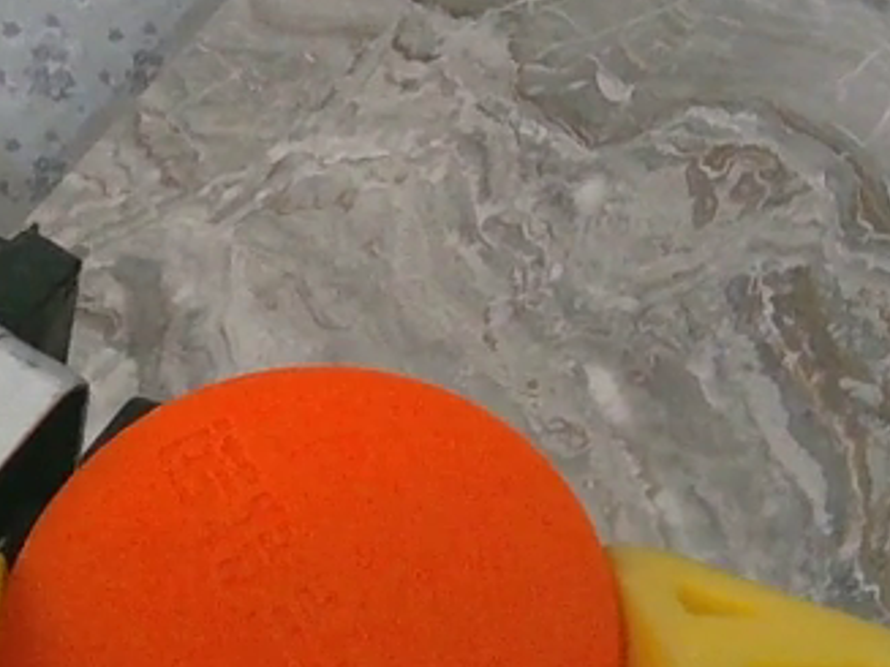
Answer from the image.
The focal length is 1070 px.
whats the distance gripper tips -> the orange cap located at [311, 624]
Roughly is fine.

Close to 2 cm.

